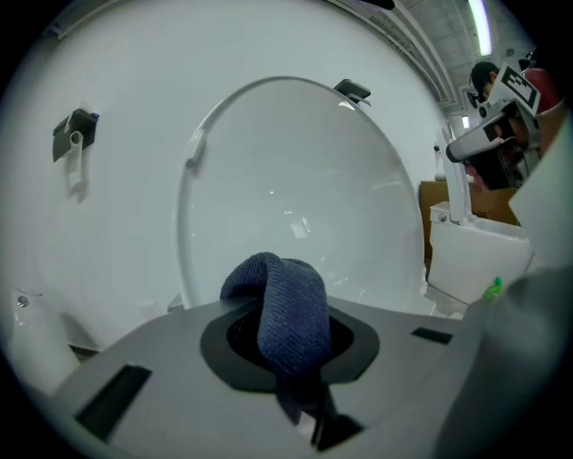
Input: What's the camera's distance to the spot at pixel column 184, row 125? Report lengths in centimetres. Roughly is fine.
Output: Approx. 26 centimetres.
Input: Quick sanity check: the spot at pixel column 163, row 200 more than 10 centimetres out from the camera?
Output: Yes.
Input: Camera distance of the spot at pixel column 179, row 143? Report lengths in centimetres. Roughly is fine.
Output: Approx. 25 centimetres.
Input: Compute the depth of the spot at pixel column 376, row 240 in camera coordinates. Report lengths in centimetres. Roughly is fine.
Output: Approx. 20 centimetres.
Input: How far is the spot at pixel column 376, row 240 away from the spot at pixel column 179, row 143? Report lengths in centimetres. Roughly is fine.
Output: Approx. 48 centimetres.
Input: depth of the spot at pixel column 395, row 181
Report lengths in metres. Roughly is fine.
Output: Approx. 0.21 metres.
